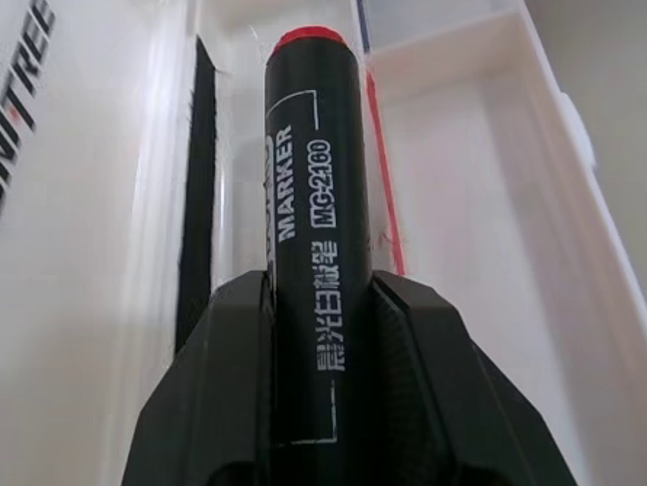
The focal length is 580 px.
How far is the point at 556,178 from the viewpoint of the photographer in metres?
0.142

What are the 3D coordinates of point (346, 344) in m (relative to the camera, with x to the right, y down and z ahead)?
(0.003, 0.015, 0.083)

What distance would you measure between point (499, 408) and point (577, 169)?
0.092 meters

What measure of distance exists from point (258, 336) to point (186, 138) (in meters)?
0.109

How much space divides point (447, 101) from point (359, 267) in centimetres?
8.8

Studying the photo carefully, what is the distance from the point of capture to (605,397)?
11.4cm

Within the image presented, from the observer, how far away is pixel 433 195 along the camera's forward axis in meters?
0.149

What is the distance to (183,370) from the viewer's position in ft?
0.224

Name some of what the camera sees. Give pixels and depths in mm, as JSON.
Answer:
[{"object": "red marker", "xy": [314, 281], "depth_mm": 88}]

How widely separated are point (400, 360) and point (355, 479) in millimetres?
18

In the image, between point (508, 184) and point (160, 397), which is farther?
point (508, 184)

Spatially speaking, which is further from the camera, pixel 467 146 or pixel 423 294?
pixel 467 146

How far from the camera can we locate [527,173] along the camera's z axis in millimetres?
145

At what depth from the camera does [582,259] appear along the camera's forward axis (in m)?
0.130

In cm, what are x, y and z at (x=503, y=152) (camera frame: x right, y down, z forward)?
(4.5, -2.3, 15.0)

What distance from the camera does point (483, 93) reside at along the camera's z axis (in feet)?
0.526

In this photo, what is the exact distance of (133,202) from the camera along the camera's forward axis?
15.0 cm
